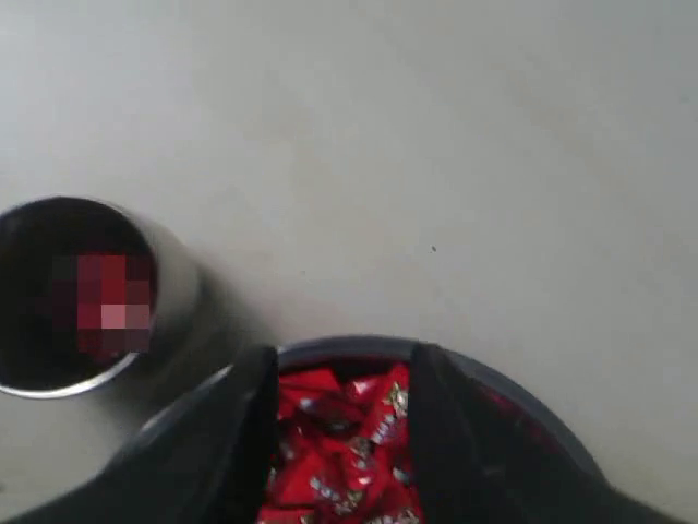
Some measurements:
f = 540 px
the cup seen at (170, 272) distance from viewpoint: 7 inches.
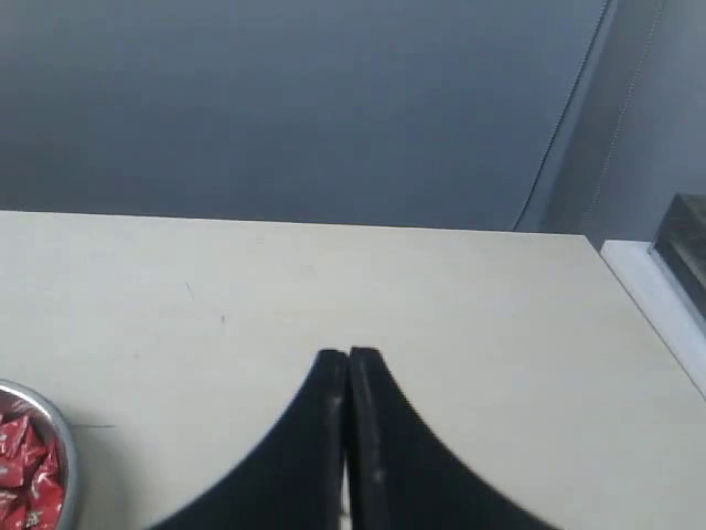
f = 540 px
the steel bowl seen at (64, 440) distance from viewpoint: 15 inches.
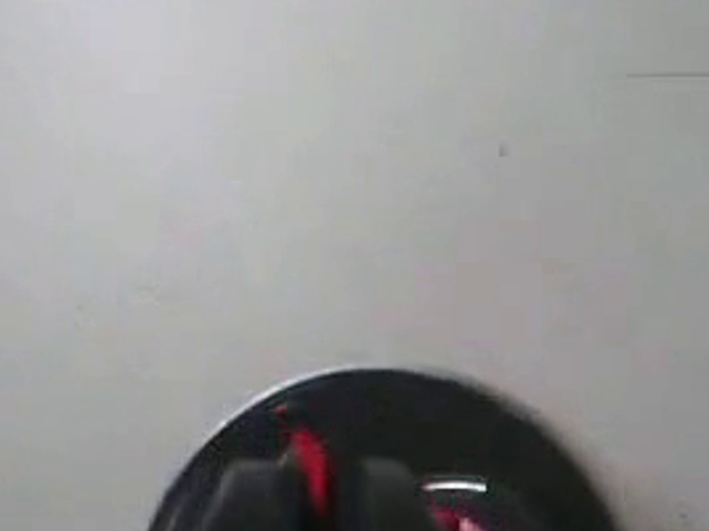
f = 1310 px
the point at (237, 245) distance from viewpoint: 10 inches.
